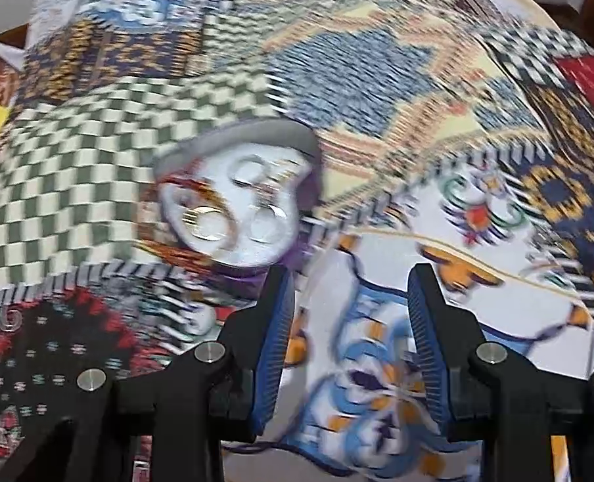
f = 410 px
depth of the open heart-shaped jewelry box located at (233, 205)
[A] 22 cm [B] 12 cm
Answer: [A]
How far is the patchwork bed cover located at (384, 66) away from point (478, 254)?
[A] 35 cm [B] 138 cm [C] 18 cm [D] 70 cm
Answer: [C]
the patchwork bed cover located at (384, 66) further from lens than point (123, 470)
[A] No [B] Yes
Answer: [B]
